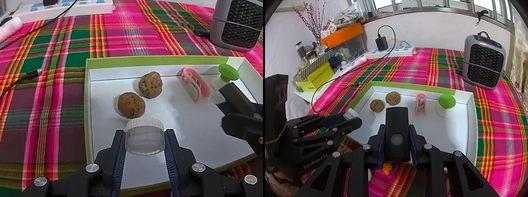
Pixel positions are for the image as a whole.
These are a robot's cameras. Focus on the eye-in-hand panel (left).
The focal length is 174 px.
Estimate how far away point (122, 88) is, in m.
0.209
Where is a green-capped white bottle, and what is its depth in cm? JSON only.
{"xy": [224, 75], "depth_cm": 21.0}
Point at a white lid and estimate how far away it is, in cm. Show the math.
Pixel: (145, 123)
Edges: (127, 124), (162, 123)
Apparent size = sqrt((162 - 127)^2 + (124 - 123)^2) = 35 px
Actual size: about 2.4 cm
Distance from the camera = focal length * actual size / apparent size = 174 * 2.4 / 35 = 11.9 cm
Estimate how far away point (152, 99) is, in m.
0.204
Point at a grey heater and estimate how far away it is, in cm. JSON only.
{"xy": [239, 20], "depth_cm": 26.8}
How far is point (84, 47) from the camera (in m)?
0.261
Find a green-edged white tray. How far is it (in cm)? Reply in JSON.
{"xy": [99, 61], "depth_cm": 19.4}
